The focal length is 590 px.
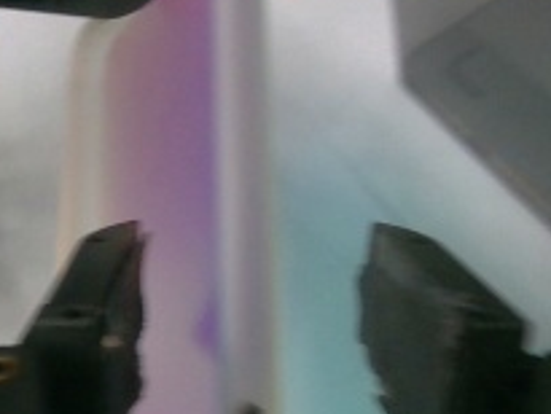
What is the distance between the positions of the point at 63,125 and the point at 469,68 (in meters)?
0.204

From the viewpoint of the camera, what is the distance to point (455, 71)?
10.21 inches

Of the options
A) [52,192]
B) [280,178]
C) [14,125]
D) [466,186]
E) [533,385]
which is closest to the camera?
[533,385]

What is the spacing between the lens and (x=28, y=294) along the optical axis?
0.859 ft

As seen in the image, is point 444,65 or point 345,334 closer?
point 345,334

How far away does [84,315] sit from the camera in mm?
72

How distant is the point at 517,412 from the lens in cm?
7.7

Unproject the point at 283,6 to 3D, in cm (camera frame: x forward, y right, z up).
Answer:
(31.5, 0.3, 10.4)

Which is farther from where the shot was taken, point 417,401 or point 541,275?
point 541,275

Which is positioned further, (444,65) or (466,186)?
(444,65)

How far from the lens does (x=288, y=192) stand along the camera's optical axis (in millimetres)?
256

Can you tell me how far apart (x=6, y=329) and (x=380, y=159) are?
0.184 metres

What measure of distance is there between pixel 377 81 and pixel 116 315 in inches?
8.67

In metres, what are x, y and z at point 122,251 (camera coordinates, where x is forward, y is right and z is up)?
(0.089, -0.024, -0.007)

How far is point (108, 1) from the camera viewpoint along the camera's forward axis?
0.414 ft

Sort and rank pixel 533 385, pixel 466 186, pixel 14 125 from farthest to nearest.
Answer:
1. pixel 14 125
2. pixel 466 186
3. pixel 533 385

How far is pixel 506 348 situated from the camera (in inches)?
3.05

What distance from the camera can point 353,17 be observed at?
0.978ft

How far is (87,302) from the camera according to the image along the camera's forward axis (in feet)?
0.243

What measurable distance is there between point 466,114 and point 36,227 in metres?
0.204

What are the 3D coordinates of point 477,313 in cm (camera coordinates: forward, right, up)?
(7.9, 2.5, -1.4)

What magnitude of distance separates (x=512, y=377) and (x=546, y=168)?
0.169 metres
